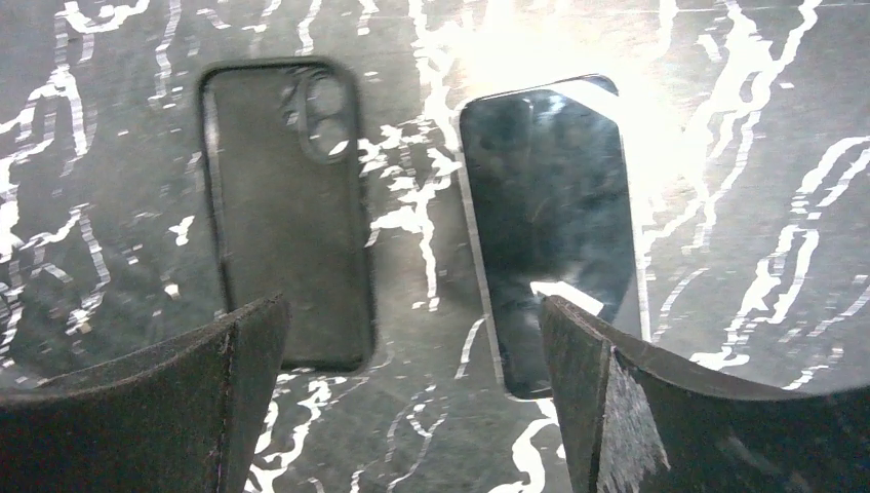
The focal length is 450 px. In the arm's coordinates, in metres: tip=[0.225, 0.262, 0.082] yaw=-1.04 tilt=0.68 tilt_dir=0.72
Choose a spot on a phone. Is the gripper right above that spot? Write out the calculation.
Phone: pixel (279, 107)
Going straight down, the gripper lands at: (439, 259)
Error right in the picture ≈ -0.074 m
Error up in the picture ≈ 0.071 m
Picture right, in the arm's axes = (cos(yaw), sin(yaw)) = (cos(-1.04), sin(-1.04)) = (0.506, -0.862)
Picture up, in the arm's axes = (-sin(yaw), cos(yaw)) = (0.862, 0.506)
Move = error right · picture right + error up · picture up = -0.074 · (0.506, -0.862) + 0.071 · (0.862, 0.506) = (0.024, 0.100) m
Goal = tip + move = (0.225, 0.262) + (0.024, 0.100) = (0.249, 0.362) m
Distance to move = √(0.024² + 0.100²) = 0.103 m
Lined up (within 0.02 m)? 0.103 ≥ 0.02, so no
